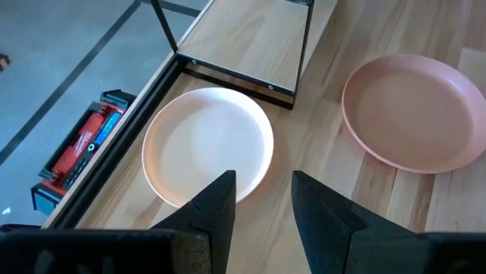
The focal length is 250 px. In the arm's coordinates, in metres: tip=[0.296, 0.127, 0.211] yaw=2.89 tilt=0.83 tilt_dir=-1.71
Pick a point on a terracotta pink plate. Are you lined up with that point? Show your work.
Terracotta pink plate: at (414, 103)
Spot straight below the gripper: (275, 236)
Gap right in the picture ≈ 0.216 m
Gap up in the picture ≈ 0.179 m
Picture right, in the arm's axes = (cos(yaw), sin(yaw)) = (cos(2.89), sin(2.89)) = (-0.969, 0.249)
Picture up, in the arm's axes = (-sin(yaw), cos(yaw)) = (-0.249, -0.969)
Move = gap right × picture right + gap up × picture up = 0.216 × (-0.969, 0.249) + 0.179 × (-0.249, -0.969) = (-0.254, -0.120) m
Target = tip + move = (0.296, 0.127) + (-0.254, -0.120) = (0.042, 0.007) m
Length of the move = √((-0.254)² + (-0.120)²) = 0.281 m
Lined up (within 0.02 m)? 0.281 ≥ 0.02, so no
